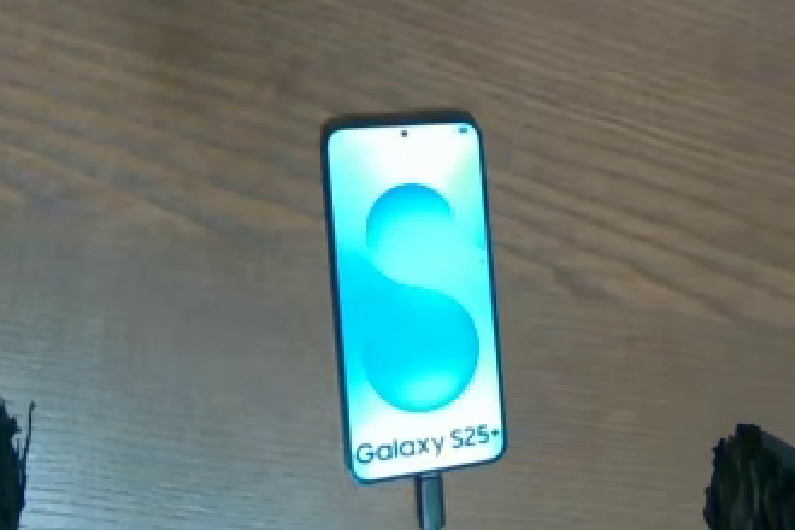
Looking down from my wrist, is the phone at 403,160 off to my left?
No
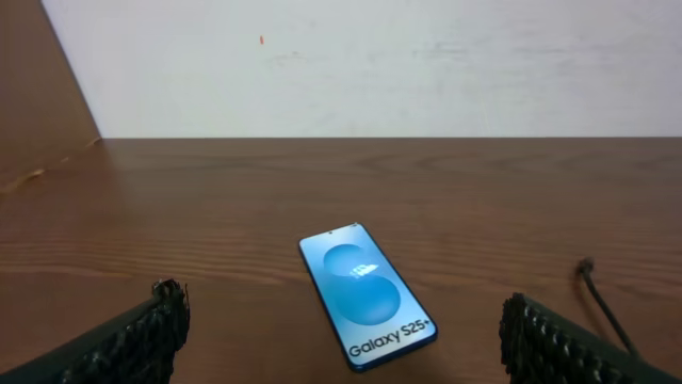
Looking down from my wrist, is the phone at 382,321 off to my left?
No
